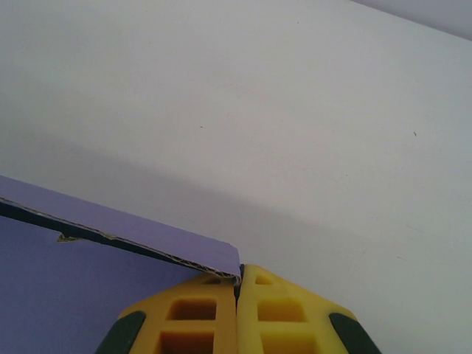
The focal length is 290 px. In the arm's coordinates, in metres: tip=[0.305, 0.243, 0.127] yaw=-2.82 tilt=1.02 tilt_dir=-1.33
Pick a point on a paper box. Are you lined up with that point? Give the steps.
Paper box: pixel (79, 259)
Going straight down, the gripper lands at: (218, 321)
Offset right in the image ≈ -0.096 m
Offset up in the image ≈ 0.035 m
Image right, in the arm's axes = (cos(yaw), sin(yaw)) = (cos(-2.82), sin(-2.82)) = (-0.949, -0.316)
Image up, in the arm's axes = (-sin(yaw), cos(yaw)) = (0.316, -0.949)
Move = offset right * image right + offset up * image up = -0.096 * (-0.949, -0.316) + 0.035 * (0.316, -0.949) = (0.102, -0.003) m
Goal = tip + move = (0.305, 0.243) + (0.102, -0.003) = (0.407, 0.240) m
Distance to move = sqrt(0.102^2 + (-0.003)^2) = 0.102 m
Lined up (within 0.02 m)? 0.102 >= 0.02, so no
